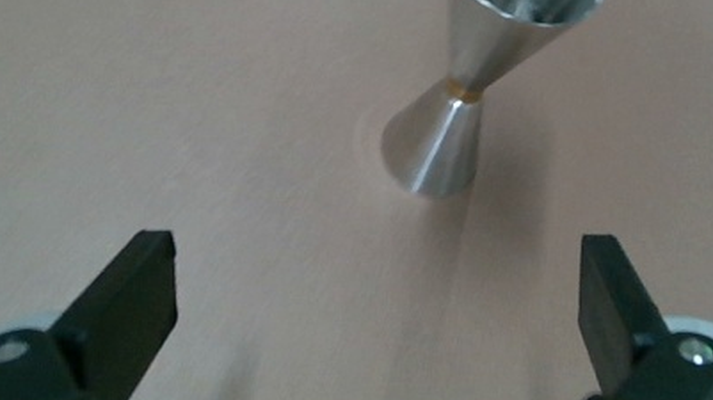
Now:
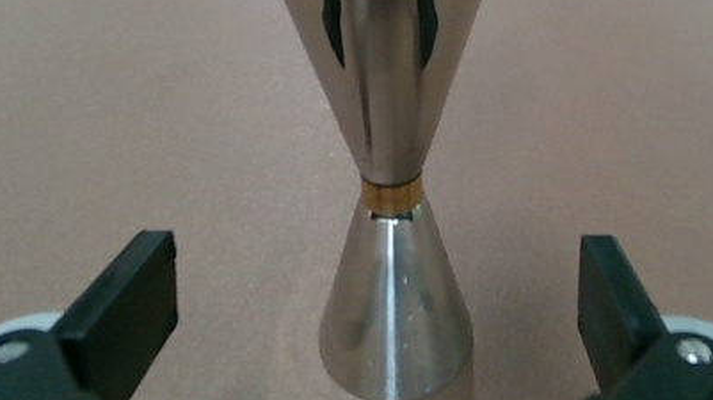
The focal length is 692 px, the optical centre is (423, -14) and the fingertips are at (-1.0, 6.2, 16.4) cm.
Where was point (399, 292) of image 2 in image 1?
[444, 141]
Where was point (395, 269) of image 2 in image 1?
[448, 129]
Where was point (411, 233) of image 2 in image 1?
[466, 115]
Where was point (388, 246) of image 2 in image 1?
[449, 115]
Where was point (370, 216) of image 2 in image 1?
[445, 95]
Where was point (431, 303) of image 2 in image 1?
[459, 147]
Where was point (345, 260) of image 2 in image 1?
[417, 106]
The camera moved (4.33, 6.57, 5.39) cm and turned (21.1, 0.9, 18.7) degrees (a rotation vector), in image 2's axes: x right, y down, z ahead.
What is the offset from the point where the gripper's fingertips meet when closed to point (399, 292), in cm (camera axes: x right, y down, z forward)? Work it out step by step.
Match in image 1: (444, 141)
Lens distortion: small
With the camera's turn undone = (444, 141) rotated by (-21.1, -0.9, -18.7) degrees = (539, 425)
Disparity in x = 539 - 399 = 140 px
Pixels from centre = 539 - 423 = 116 px
Depth = (focal length * move right - pixels from centre * move ahead) / disparity = (692 * 4.33 - 116 * 5.39) / 140 = (2996.36 - 625.24) / 140 = 2371.12 / 140 = 16.9 cm
Right of the camera = (x - centre x) * depth / focal length = (399 - 423) * 16.9 / 692 = -0.6 cm
Down from the camera = (y - centre y) * depth / focal length = (292 - (-14)) * 16.9 / 692 = 7.5 cm
Offset = (right, down, depth) - fingertips = (-0.6, 7.5, 16.9) - (-1.0, 6.2, 16.4) = (0.4, 1.3, 0.5) cm
Between the fingers? maybe
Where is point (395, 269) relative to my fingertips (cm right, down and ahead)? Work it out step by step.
Match in image 1: (448, 129)
Lens distortion: small
With the camera's turn undone = (448, 129) rotated by (-21.1, -0.9, -18.7) degrees = (538, 408)
Disparity in x = 538 - 395 = 143 px
Pixels from centre = 538 - 423 = 115 px
Depth = (focal length * move right - pixels from centre * move ahead) / disparity = (692 * 4.33 - 115 * 5.39) / 143 = (2996.36 - 619.85) / 143 = 2376.51 / 143 = 16.6 cm
Right of the camera = (x - centre x) * depth / focal length = (395 - 423) * 16.6 / 692 = -0.7 cm
Down from the camera = (y - centre y) * depth / focal length = (269 - (-14)) * 16.6 / 692 = 6.8 cm
Offset = (right, down, depth) - fingertips = (-0.7, 6.8, 16.6) - (-1.0, 6.2, 16.4) = (0.3, 0.6, 0.2) cm
Between the fingers? yes
